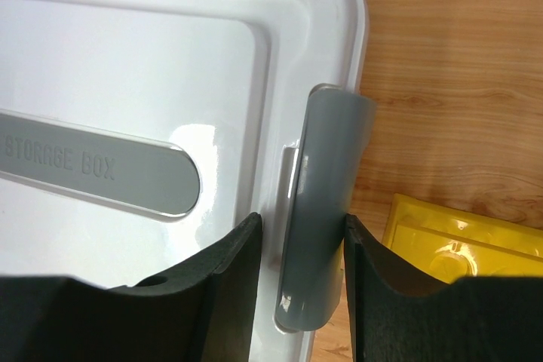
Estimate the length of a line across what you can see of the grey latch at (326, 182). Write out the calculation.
True size ~ 10.1 cm
Opposite edges: (299, 329), (344, 90)
Apparent size = sqrt((344 - 299)**2 + (329 - 90)**2) = 243 px
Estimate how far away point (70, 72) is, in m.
0.16
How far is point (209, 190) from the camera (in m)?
0.15
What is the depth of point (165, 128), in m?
0.15
